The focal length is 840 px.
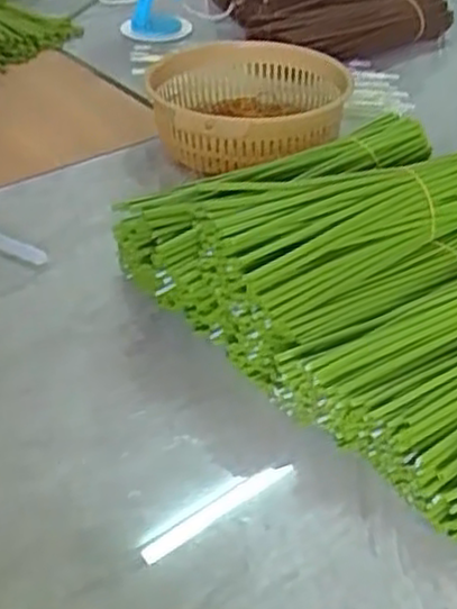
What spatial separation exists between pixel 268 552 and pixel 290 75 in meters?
0.662

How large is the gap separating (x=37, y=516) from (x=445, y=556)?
0.234 m

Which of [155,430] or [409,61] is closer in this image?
[155,430]

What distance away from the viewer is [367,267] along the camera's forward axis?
58.7 cm

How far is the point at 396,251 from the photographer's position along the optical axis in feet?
1.981

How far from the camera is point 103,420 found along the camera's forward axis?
0.556 metres

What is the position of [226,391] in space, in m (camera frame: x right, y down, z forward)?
(-0.001, 0.060, 0.578)

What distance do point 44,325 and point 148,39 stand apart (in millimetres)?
673

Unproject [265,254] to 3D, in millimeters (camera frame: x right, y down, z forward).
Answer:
(24, -33, 545)

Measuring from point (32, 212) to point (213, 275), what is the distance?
0.294m

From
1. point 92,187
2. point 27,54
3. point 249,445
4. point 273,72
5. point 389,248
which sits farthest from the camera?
point 27,54

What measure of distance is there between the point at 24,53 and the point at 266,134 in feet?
1.542

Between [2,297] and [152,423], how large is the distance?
0.629 feet

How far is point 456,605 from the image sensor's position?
1.445 ft

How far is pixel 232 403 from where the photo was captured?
0.568 meters

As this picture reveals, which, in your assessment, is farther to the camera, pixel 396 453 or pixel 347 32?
pixel 347 32

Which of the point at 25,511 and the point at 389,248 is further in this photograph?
the point at 389,248

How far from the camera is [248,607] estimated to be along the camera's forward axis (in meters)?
0.444

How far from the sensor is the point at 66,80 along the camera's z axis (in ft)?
3.489

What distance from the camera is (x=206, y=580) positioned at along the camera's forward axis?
45.9 centimetres

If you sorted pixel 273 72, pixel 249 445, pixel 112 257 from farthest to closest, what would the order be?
pixel 273 72, pixel 112 257, pixel 249 445

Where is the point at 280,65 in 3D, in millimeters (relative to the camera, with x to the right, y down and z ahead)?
(61, -281, 980)

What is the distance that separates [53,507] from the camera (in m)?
0.497
